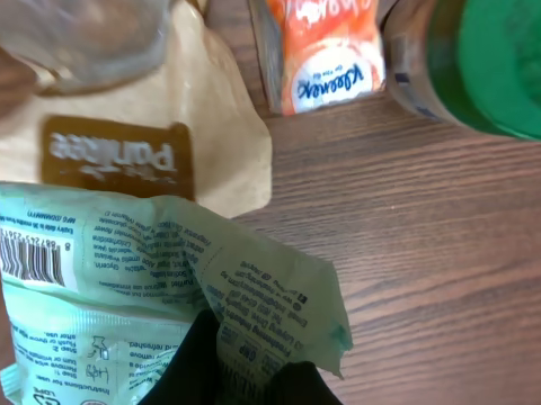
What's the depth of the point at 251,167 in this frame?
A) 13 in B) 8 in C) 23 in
B) 8 in
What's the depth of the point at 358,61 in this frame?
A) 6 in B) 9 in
A) 6 in
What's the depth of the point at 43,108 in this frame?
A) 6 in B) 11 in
A) 6 in
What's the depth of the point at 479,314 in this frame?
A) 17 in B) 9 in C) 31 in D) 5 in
B) 9 in
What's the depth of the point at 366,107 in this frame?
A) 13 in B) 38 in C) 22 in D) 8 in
D) 8 in
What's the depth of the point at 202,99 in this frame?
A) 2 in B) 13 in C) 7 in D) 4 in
C) 7 in
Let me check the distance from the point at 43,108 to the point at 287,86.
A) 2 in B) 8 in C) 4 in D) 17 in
C) 4 in
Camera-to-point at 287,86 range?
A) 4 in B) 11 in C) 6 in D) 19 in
C) 6 in
